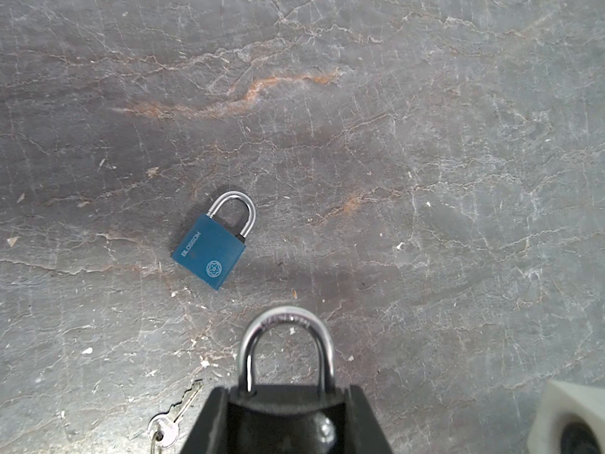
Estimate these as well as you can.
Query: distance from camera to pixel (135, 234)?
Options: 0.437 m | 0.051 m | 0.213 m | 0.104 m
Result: 0.213 m
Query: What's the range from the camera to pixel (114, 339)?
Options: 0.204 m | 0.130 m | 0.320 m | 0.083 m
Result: 0.204 m
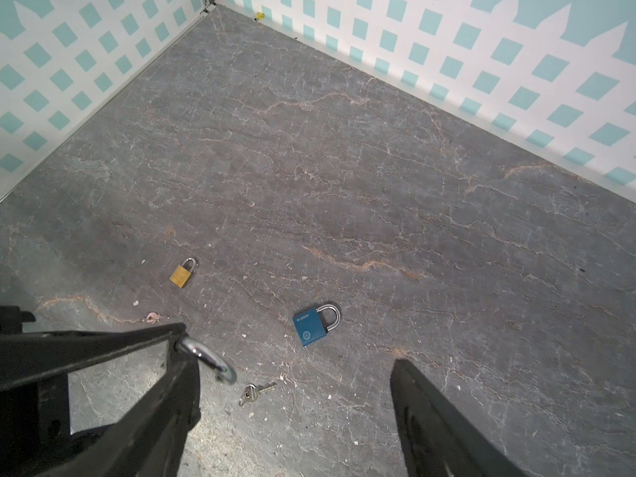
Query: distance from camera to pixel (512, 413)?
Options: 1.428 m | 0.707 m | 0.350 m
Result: 0.350 m
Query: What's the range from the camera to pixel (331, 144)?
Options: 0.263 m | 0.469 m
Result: 0.469 m
